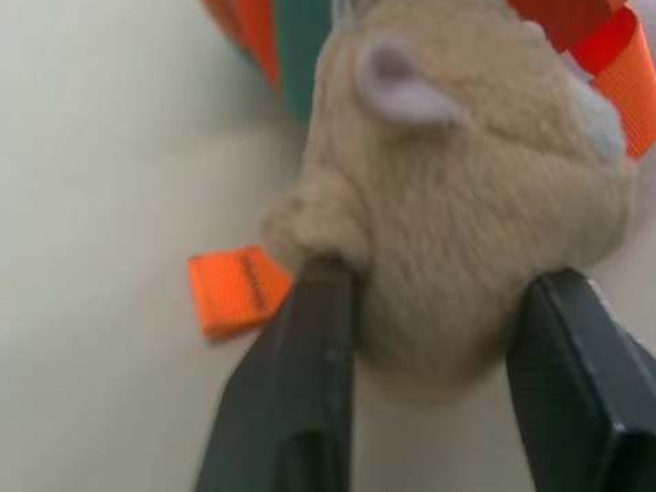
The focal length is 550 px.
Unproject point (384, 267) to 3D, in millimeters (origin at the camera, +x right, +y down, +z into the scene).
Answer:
(8, 3, 79)

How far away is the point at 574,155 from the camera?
7.7cm

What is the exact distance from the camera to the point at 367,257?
0.261 feet

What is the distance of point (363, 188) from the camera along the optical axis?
81 mm

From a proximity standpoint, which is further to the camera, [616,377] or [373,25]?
[373,25]

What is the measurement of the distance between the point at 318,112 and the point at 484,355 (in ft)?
0.151

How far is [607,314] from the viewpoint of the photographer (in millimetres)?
67

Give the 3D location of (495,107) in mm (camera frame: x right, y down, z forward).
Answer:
(25, -20, 77)

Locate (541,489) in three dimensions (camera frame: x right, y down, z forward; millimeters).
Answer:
(28, 32, 70)

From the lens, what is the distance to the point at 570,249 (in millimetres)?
76

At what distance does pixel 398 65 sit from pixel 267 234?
0.035 m

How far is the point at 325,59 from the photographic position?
0.091 m

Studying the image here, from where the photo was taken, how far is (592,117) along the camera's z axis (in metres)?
0.080

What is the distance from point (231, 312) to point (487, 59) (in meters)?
0.085

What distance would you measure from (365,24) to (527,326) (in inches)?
2.13

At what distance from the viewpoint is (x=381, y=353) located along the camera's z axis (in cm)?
8.0

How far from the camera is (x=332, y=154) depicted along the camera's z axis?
83mm

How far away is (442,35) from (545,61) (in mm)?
17
